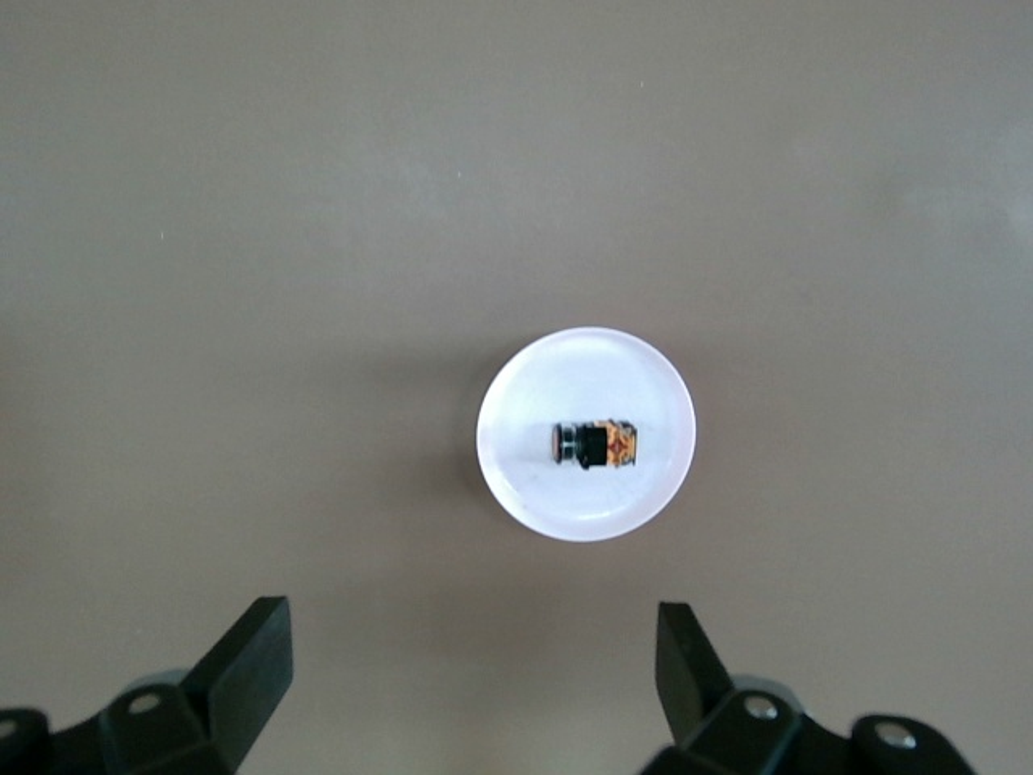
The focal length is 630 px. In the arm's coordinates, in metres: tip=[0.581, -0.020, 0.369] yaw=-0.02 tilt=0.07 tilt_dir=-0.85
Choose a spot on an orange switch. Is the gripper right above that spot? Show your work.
Orange switch: at (593, 443)
Where the gripper would land: (483, 388)
Offset right in the picture ≈ 0.089 m
Offset up in the picture ≈ -0.042 m
Picture right, in the arm's axes = (cos(yaw), sin(yaw)) = (cos(-0.02), sin(-0.02)) = (1.000, -0.020)
Picture up, in the arm's axes = (-sin(yaw), cos(yaw)) = (0.020, 1.000)
Move = offset right × picture right + offset up × picture up = 0.089 × (1.000, -0.020) + (-0.042) × (0.020, 1.000) = (0.088, -0.044) m
New position = tip + move = (0.581, -0.020) + (0.088, -0.044) = (0.669, -0.064) m
Distance to move = √(0.088² + (-0.044)²) = 0.098 m
Lined up (within 0.02 m)? 0.098 ≥ 0.02, so no
